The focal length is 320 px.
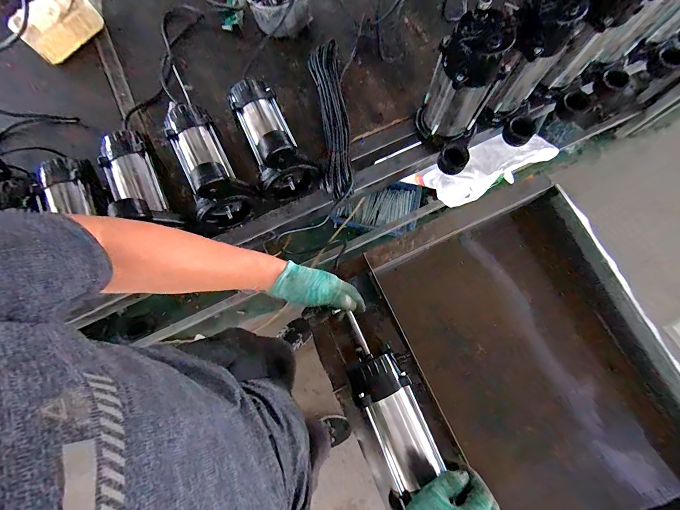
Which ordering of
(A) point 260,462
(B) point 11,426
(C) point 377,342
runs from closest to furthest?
(B) point 11,426, (A) point 260,462, (C) point 377,342

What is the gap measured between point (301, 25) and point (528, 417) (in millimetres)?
1030

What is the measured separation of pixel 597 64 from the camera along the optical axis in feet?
2.200

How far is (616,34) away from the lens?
60.9 cm

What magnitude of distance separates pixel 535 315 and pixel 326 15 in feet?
2.773

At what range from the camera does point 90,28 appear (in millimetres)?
721

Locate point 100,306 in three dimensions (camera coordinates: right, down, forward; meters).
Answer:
(-0.450, 0.096, 0.599)

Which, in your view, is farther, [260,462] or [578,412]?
[578,412]

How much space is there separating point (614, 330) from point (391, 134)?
23.69 inches

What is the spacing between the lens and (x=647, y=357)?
606mm

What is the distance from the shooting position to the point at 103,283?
1.092 feet

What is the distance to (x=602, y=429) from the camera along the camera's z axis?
65.4cm

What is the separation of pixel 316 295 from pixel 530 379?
1.895 feet

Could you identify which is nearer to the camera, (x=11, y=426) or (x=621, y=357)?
(x=11, y=426)

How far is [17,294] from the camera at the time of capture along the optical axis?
248 millimetres

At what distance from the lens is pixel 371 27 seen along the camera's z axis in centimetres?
73.4

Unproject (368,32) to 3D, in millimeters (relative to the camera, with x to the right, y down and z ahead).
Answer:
(66, -512, 734)

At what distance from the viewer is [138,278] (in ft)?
1.295

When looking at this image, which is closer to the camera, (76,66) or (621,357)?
(621,357)

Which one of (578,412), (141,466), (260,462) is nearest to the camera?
(141,466)

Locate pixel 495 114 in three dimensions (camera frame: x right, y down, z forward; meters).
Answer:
(0.315, -0.284, 0.645)

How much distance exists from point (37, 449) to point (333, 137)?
58.8 centimetres

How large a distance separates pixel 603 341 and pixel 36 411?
0.857 m
